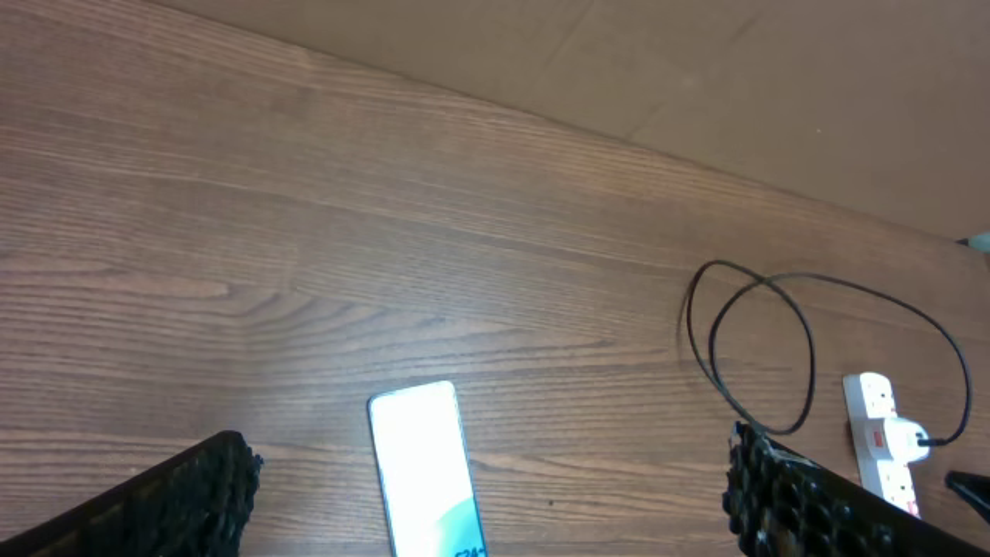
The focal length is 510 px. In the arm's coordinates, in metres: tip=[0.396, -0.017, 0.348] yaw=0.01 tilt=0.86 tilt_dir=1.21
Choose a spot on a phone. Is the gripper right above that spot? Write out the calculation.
Phone: at (421, 449)
Going straight down, the gripper lands at: (324, 448)
Error right in the picture ~ 0.078 m
Error up in the picture ~ 0.001 m
Picture right, in the arm's axes = (cos(yaw), sin(yaw)) = (cos(0.01), sin(0.01)) = (1.000, 0.010)
Picture up, in the arm's axes = (-sin(yaw), cos(yaw)) = (-0.010, 1.000)
Move = error right * picture right + error up * picture up = 0.078 * (1.000, 0.010) + 0.001 * (-0.010, 1.000) = (0.078, 0.002) m
Target = tip + move = (0.396, -0.017) + (0.078, 0.002) = (0.474, -0.015) m
Distance to move = sqrt(0.078**2 + 0.002**2) = 0.078 m
Lined up (within 0.02 m)? 0.078 >= 0.02, so no
